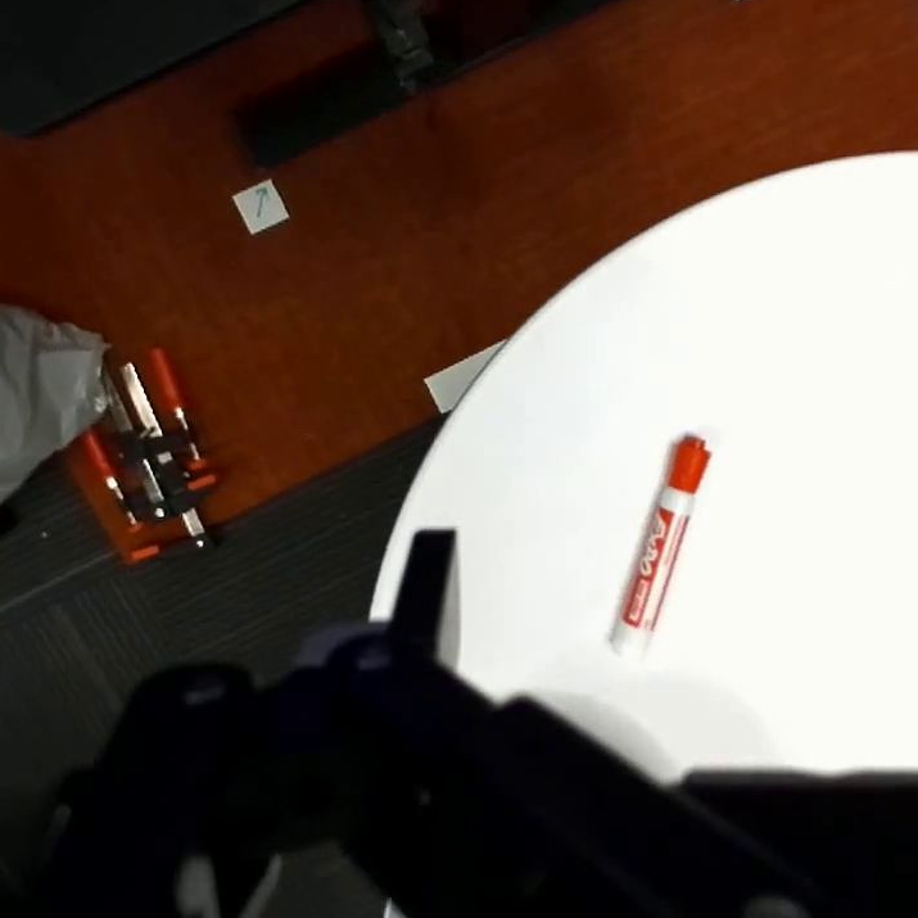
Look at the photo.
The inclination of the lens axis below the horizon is 79 deg.
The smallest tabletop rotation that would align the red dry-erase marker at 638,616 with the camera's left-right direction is 74 deg.
